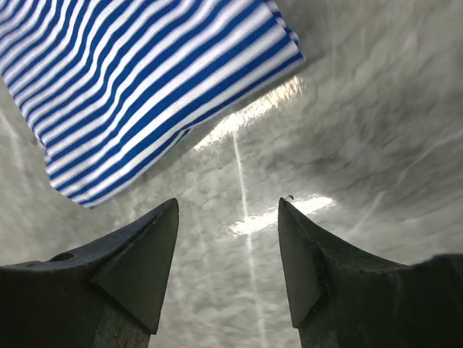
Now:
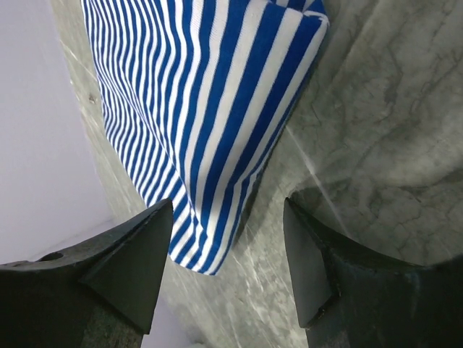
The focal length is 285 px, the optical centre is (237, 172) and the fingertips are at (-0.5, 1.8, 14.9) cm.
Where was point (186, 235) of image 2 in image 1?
[86, 162]
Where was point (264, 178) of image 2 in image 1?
[190, 134]
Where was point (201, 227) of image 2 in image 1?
[121, 158]
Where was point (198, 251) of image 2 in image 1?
[94, 182]
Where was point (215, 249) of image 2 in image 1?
[122, 182]
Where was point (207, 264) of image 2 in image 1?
[100, 195]
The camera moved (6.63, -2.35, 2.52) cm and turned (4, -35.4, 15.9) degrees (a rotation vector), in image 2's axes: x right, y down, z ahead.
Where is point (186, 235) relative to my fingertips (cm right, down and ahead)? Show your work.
In image 1: (86, 162)
Lens distortion: small
With the camera's turn undone = (86, 162) rotated by (-4, 35.4, -15.9) degrees = (278, 196)
Shift in x = 278 − 186 = 92 px
Pixels from centre = 278 − 237 = 41 px
Depth = (focal length × move right − pixels from centre × move ahead) ÷ shift = (285 × 6.63 − 41 × 2.52) ÷ 92 = (1889.55 − 103.32) ÷ 92 = 1786.23 ÷ 92 = 19.4 cm
Right of the camera = (x − centre x) × depth ÷ focal length = (186 − 237) × 19.4 ÷ 285 = -3.5 cm
Down from the camera = (y − centre y) × depth ÷ focal length = (235 − 172) × 19.4 ÷ 285 = 4.3 cm
Offset = (right, down, depth) − fingertips = (-3.5, 4.3, 19.4) − (-0.5, 1.8, 14.9) = (-3.0, 2.5, 4.5) cm
Between the fingers? no
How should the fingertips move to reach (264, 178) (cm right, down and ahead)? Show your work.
In image 1: (190, 134)
Lens distortion: small
With the camera's turn undone = (190, 134) rotated by (-4, 35.4, -15.9) degrees = (366, 141)
Shift in x = 366 − 264 = 102 px
Pixels from centre = 366 − 237 = 129 px
Depth = (focal length × move right − pixels from centre × move ahead) ÷ shift = (285 × 6.63 − 129 × 2.52) ÷ 102 = (1889.55 − 325.08) ÷ 102 = 1564.47 ÷ 102 = 15.3 cm
Right of the camera = (x − centre x) × depth ÷ focal length = (264 − 237) × 15.3 ÷ 285 = 1.4 cm
Down from the camera = (y − centre y) × depth ÷ focal length = (178 − 172) × 15.3 ÷ 285 = 0.3 cm
Offset = (right, down, depth) − fingertips = (1.4, 0.3, 15.3) − (-0.5, 1.8, 14.9) = (1.9, -1.5, 0.4) cm
Between the fingers? maybe
